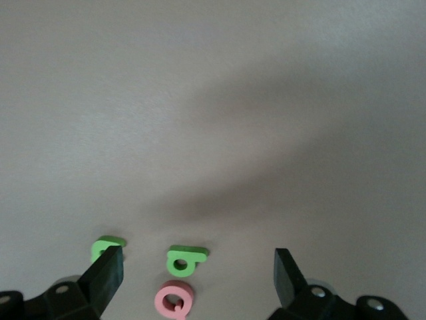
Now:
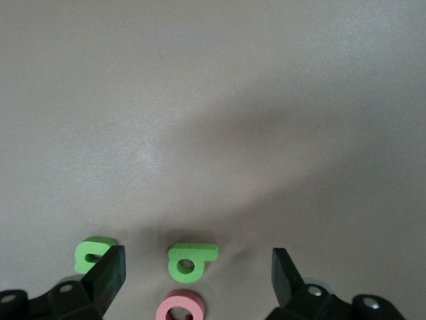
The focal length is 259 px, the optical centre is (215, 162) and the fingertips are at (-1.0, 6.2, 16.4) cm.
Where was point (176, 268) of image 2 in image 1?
[173, 265]
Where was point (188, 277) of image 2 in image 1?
[181, 273]
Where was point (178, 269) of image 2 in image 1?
[174, 266]
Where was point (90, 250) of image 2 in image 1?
[103, 247]
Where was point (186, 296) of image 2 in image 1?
[179, 286]
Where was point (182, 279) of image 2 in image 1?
[177, 273]
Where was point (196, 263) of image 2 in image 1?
[189, 262]
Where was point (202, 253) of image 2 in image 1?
[194, 255]
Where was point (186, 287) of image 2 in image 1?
[180, 279]
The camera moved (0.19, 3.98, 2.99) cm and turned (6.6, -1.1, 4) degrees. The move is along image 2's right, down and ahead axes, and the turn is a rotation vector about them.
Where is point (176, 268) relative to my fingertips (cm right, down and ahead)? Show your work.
Match in image 1: (173, 265)
Lens distortion: small
With the camera's turn undone = (173, 265) rotated by (-6.6, 1.1, -4) degrees = (185, 304)
Disparity in y = 304 - 268 = 36 px
Pixels from centre = 304 - 162 = 142 px
Depth = (focal length * move down - pixels from centre * move ahead) / disparity = (259 * 3.98 - 142 * 2.99) / 36 = (1030.82 - 424.58) / 36 = 606.24 / 36 = 16.8 cm
Right of the camera = (x - centre x) * depth / focal length = (176 - 215) * 16.8 / 259 = -2.5 cm
Down from the camera = (y - centre y) * depth / focal length = (268 - 162) * 16.8 / 259 = 6.9 cm
From the fingertips = (right, down, depth) - fingertips = (-2.5, 6.9, 16.8) - (-1.0, 6.2, 16.4) = (-1.5, 0.7, 0.4) cm
Between the fingers? yes
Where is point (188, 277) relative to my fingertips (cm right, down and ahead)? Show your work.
Match in image 1: (181, 273)
Lens distortion: small
With the camera's turn undone = (181, 273) rotated by (-6.6, 1.1, -4) degrees = (194, 312)
Disparity in y = 312 - 277 = 35 px
Pixels from centre = 312 - 162 = 150 px
Depth = (focal length * move down - pixels from centre * move ahead) / disparity = (259 * 3.98 - 150 * 2.99) / 35 = (1030.82 - 448.5) / 35 = 582.32 / 35 = 16.6 cm
Right of the camera = (x - centre x) * depth / focal length = (188 - 215) * 16.6 / 259 = -1.7 cm
Down from the camera = (y - centre y) * depth / focal length = (277 - 162) * 16.6 / 259 = 7.4 cm
From the fingertips = (right, down, depth) - fingertips = (-1.7, 7.4, 16.6) - (-1.0, 6.2, 16.4) = (-0.7, 1.2, 0.2) cm
Between the fingers? maybe
